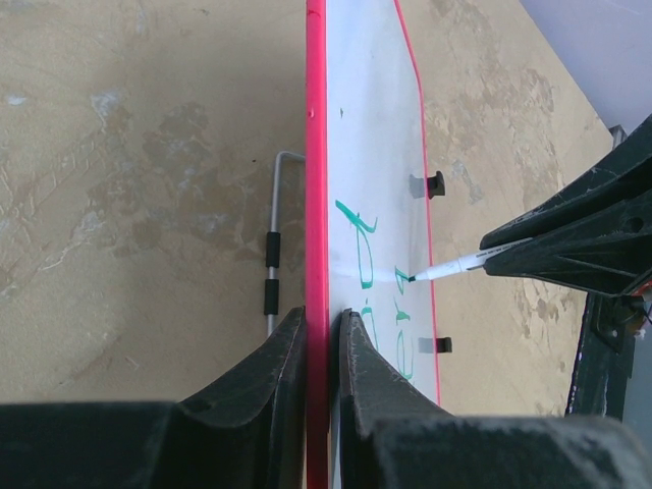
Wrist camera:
1. Guess how far the point at <636, 408> is from the lens. (Unit: inches) A rough figure will do.
23
2. please estimate depth for the point at <336, 153>
(Unit: inches) A rough figure will do.
6
3. What distance is the point at <115, 140> from the camera at, in inches? A rough figure will do.
11
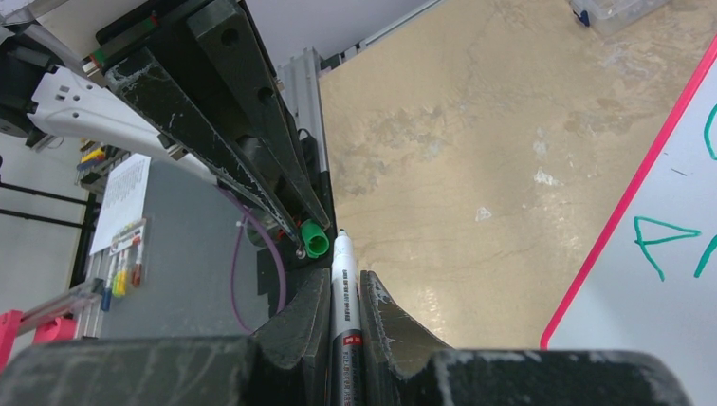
4. Guess how far the point at <131, 299> is from the lens. (Unit: inches) A rough figure will do.
28
5. please estimate depth for the point at <367, 235>
(Unit: inches) A rough figure will do.
20
6. What distance is the point at <87, 291> from the camera at, in inches? A rough figure will do.
29
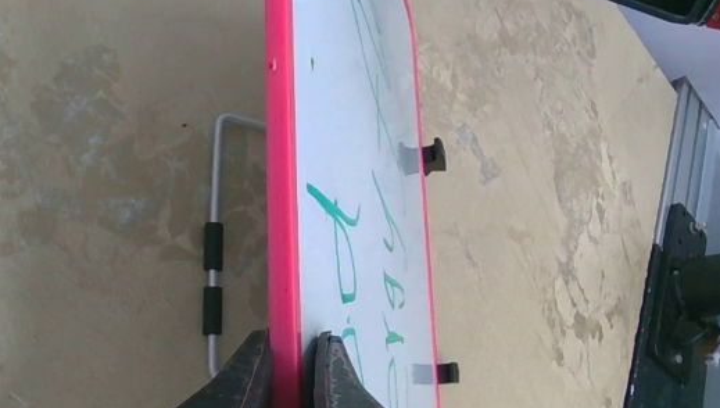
7. Guess how far the point at <398, 72> is from the lens. (Unit: inches) A rough figure will do.
13
8. please estimate depth for the point at <450, 354>
(Unit: inches) A rough figure will do.
17
9. What distance is the point at <565, 147> from the camera at, in inches? A rough figure will do.
23
